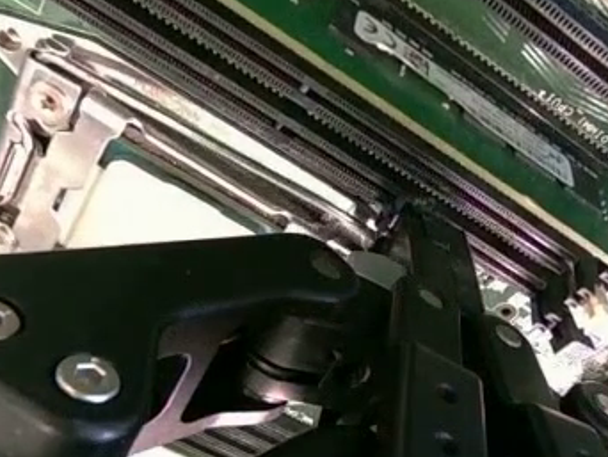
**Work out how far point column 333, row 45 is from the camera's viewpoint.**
About 10.9 cm.

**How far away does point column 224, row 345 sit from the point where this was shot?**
About 11.0 cm.

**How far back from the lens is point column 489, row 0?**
About 11.7 cm.

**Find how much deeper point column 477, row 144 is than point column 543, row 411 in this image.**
About 2.0 cm.

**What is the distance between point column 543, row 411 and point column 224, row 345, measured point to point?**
About 4.9 cm.

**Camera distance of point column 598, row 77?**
About 12.2 cm.

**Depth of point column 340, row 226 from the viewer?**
About 16.3 cm.

